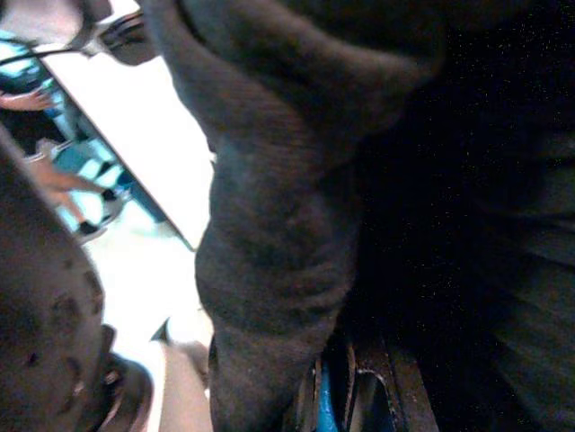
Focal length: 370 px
How far does the camera sit from the spot at <145, 387>, in millimeters? 263 mm
How far does the camera sit from the spot at <156, 409>, in millimeters? 256 mm
Estimate the real-world distance between the spot at <145, 387> and the spot at <156, 409>. [millimeters] 18 mm
